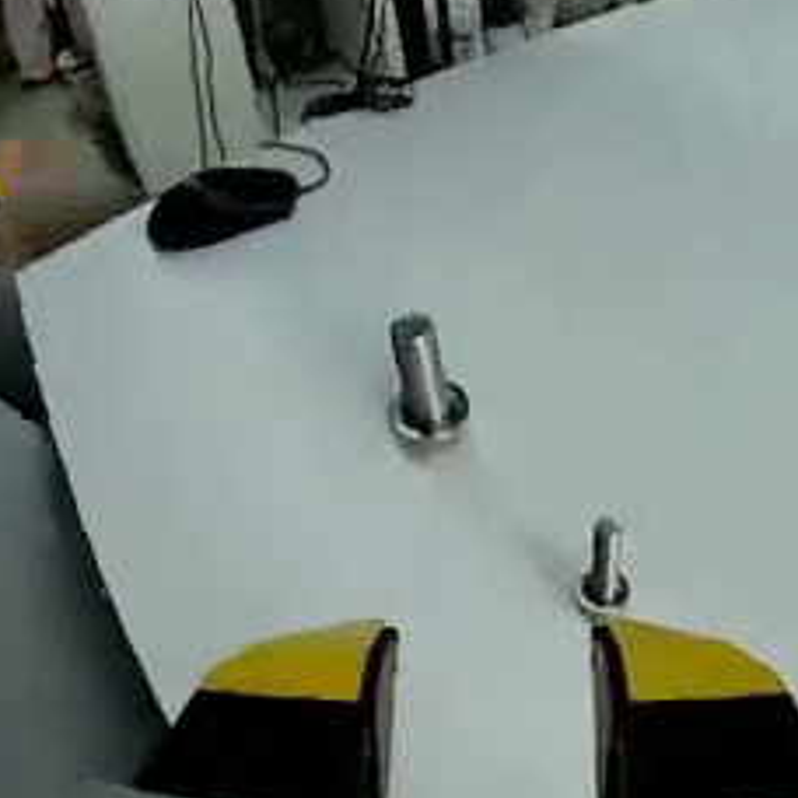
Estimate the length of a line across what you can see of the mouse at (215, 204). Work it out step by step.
Real span: about 11.1 cm
Edge pixels: (149, 228), (291, 177)
Apparent span = sqrt((291 - 149)^2 + (228 - 177)^2) = 151 px
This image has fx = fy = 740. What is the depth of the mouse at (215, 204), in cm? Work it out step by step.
Depth = focal length * real span / apparent span = 740 * 11.1 / 151 = 54.4 cm
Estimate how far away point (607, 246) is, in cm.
44.2
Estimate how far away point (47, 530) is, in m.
0.33
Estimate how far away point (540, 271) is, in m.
0.43
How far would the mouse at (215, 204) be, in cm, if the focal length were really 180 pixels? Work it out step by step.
Depth = focal length * real span / apparent span = 180 * 11.1 / 151 = 13.2 cm
